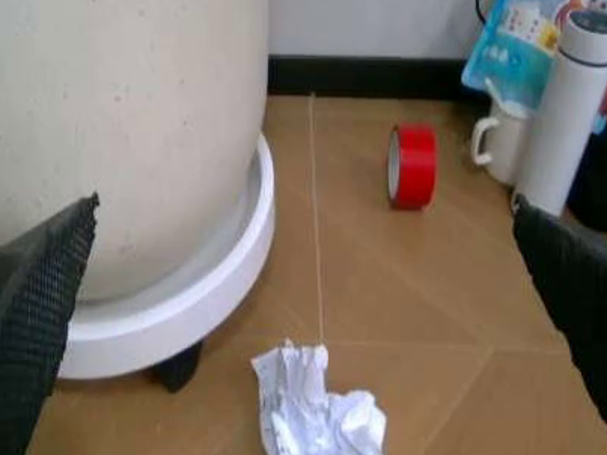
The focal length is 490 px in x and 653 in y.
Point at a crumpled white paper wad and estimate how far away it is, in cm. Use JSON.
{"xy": [324, 430], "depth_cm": 47.7}
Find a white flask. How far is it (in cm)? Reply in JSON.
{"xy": [570, 106], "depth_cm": 59.4}
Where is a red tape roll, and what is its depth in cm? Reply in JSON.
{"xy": [413, 164], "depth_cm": 66.4}
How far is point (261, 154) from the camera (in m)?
0.615
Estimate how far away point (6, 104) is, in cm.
33.9
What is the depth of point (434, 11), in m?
0.828
